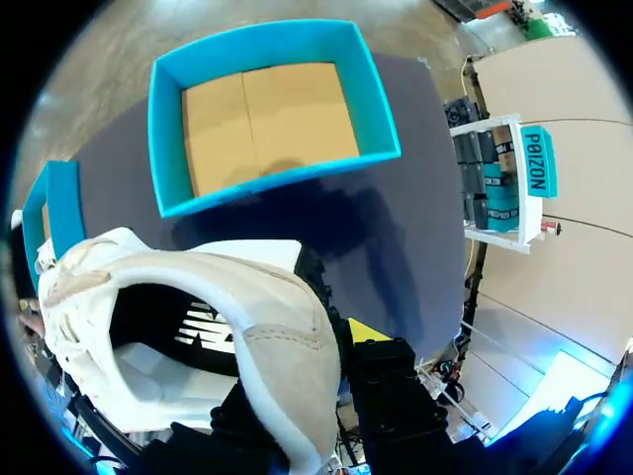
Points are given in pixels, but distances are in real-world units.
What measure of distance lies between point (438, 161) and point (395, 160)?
147 mm

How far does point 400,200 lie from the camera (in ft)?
1.523

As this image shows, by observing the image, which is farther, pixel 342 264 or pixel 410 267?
pixel 410 267

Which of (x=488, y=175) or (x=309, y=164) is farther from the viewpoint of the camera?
(x=488, y=175)

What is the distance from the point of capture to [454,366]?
1.878 m

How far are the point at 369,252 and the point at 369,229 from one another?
5.5cm

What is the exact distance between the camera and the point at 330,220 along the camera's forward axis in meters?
0.430

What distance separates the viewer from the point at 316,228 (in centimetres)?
42.4

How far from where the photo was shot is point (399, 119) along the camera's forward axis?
0.426 metres

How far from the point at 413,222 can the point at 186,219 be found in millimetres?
518

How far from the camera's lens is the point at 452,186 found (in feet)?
1.651

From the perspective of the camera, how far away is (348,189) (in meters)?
0.427

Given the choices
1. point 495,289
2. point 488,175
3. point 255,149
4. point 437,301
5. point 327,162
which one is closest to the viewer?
point 327,162

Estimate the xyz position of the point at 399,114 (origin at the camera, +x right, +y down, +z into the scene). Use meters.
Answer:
(0.170, -0.319, 0.424)

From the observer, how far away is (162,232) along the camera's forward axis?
33.5 cm

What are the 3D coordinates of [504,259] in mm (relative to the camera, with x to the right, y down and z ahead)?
(1492, 141, 1315)

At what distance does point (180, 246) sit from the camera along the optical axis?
35.3 cm

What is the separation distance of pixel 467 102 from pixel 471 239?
1.240 m

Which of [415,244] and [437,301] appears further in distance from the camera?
[437,301]

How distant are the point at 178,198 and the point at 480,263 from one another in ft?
7.359

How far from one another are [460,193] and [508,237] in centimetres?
90.5

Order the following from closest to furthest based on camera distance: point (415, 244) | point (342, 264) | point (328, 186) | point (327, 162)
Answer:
point (327, 162) → point (328, 186) → point (342, 264) → point (415, 244)

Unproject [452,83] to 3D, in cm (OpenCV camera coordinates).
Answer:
(116.6, -152.5, 128.4)
